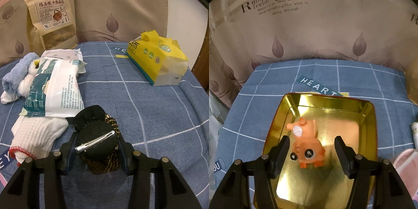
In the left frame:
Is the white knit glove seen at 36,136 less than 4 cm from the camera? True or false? False.
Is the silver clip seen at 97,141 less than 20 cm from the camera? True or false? True.
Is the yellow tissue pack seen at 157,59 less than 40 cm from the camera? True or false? True.
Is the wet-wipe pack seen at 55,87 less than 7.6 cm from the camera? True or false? False.
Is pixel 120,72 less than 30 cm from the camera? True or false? True.
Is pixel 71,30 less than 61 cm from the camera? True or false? True.
